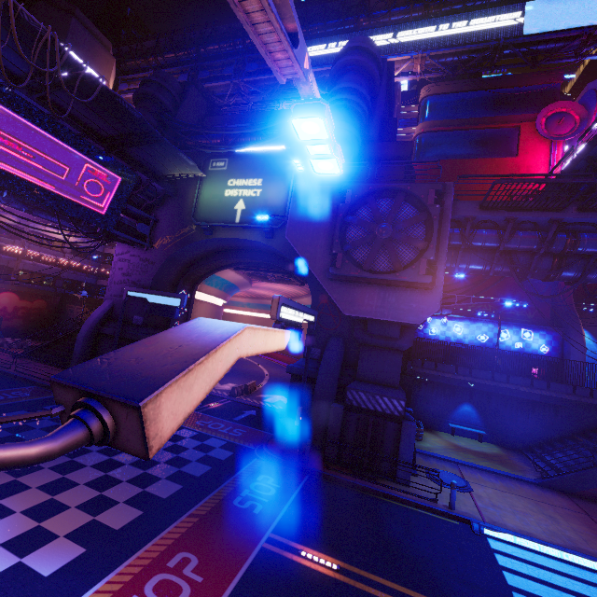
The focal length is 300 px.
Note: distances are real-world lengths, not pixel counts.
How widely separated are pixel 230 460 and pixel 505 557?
35.1 ft

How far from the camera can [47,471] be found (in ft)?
34.8

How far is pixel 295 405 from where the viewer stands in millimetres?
18078

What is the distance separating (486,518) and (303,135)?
1569 cm

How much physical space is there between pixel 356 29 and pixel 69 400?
5144 centimetres

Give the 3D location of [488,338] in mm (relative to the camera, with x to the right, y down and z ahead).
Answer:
(18263, 3814, 28719)

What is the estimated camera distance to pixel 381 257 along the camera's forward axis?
41.7 feet

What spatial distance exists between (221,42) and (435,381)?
53294 mm

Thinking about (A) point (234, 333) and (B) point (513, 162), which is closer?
(A) point (234, 333)

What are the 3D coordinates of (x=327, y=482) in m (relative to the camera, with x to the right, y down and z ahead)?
(1.28, 8.04, 13.03)

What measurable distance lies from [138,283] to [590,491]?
3112 centimetres

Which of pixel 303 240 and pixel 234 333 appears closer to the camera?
pixel 234 333

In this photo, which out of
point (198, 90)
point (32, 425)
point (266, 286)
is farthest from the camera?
point (266, 286)

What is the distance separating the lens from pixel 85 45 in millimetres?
38938

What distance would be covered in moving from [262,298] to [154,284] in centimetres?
3591

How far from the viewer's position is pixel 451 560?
939 cm

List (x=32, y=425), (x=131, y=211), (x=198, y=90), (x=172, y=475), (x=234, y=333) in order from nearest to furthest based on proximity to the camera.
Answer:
(x=234, y=333) → (x=172, y=475) → (x=32, y=425) → (x=131, y=211) → (x=198, y=90)

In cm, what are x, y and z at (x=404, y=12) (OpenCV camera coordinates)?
(1260, -3403, 3553)

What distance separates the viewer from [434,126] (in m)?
34.4

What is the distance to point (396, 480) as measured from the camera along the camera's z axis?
44.5 ft

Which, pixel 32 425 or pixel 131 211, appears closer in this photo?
pixel 32 425

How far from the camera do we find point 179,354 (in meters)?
1.20

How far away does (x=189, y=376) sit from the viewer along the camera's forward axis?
1.10 m
